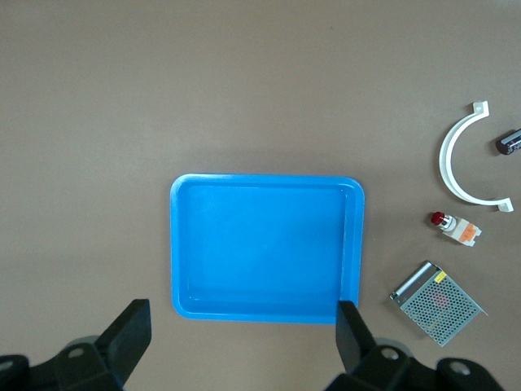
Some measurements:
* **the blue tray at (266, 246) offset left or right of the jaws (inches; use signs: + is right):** 0.6
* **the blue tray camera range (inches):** 22.9
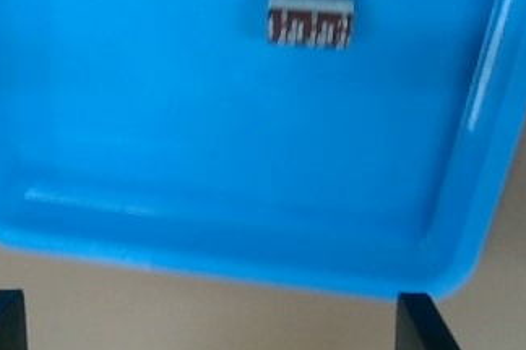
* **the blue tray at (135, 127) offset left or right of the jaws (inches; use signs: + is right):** -2.5
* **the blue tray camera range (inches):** 16.0
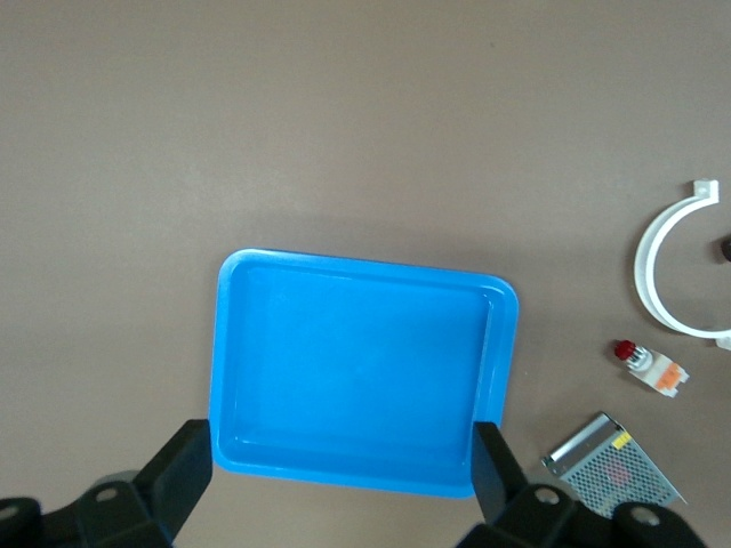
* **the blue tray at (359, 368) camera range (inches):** 20.9
